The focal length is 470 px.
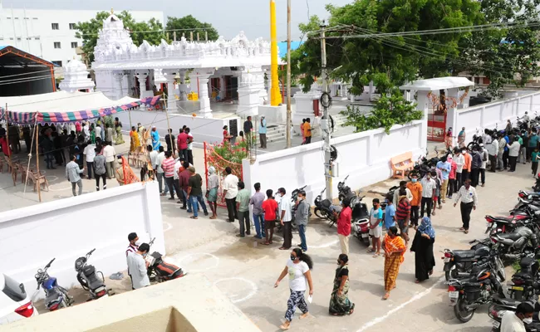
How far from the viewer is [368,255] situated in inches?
384

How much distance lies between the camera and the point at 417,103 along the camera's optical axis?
55.3 feet

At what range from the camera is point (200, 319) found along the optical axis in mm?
2838

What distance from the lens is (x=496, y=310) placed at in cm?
641

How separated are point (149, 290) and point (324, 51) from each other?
9879 millimetres

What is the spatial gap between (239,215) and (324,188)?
3.33 m

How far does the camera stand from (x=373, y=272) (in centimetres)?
895

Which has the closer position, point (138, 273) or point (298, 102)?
point (138, 273)

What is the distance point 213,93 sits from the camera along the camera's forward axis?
3083 cm

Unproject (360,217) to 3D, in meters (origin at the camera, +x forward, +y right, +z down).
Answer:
(10.48, 2.02, 1.16)

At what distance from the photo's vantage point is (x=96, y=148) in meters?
14.1

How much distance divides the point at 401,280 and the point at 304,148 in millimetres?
4847

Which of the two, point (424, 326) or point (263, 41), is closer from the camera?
point (424, 326)

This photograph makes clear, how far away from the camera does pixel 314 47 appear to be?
1773cm

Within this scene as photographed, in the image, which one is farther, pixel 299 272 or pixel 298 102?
pixel 298 102

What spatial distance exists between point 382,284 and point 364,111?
1426cm

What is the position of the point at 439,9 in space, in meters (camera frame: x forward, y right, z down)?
(17.06, 6.15, -5.70)

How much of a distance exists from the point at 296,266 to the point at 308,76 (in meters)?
12.5

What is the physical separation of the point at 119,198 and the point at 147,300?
6.40 metres

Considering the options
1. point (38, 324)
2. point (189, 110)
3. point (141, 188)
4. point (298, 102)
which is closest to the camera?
point (38, 324)

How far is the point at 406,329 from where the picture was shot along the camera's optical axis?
7.09 metres

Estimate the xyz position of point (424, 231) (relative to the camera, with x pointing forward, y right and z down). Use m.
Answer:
(8.16, 2.68, 1.15)

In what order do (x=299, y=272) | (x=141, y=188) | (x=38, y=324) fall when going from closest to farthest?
1. (x=38, y=324)
2. (x=299, y=272)
3. (x=141, y=188)
